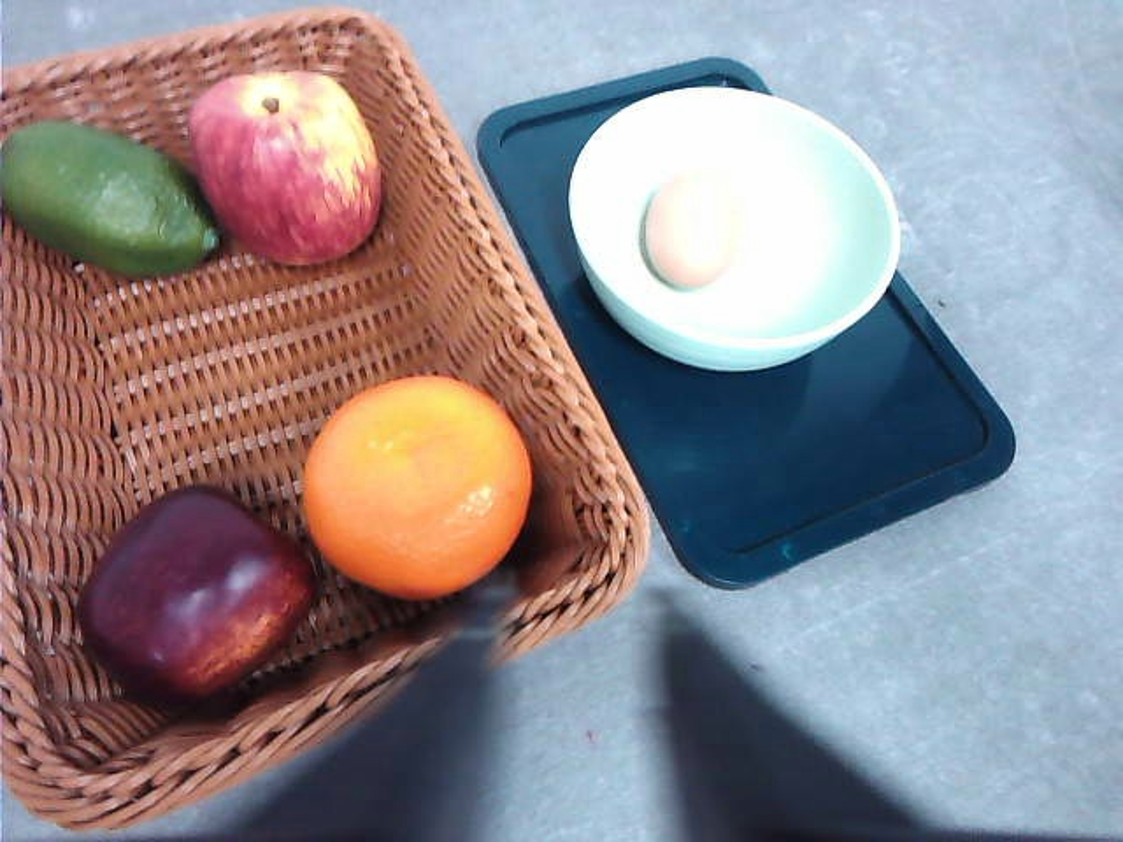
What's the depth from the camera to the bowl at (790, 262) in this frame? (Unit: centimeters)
37.3 centimeters.

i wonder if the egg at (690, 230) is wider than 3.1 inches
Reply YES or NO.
NO.

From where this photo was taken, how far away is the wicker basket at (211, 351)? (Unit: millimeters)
333 millimeters.

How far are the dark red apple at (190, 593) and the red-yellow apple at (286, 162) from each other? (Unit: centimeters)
16.1 centimeters.

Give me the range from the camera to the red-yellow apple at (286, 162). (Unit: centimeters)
29.8 centimeters.

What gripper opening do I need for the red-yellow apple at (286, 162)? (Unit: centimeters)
6.8 centimeters.

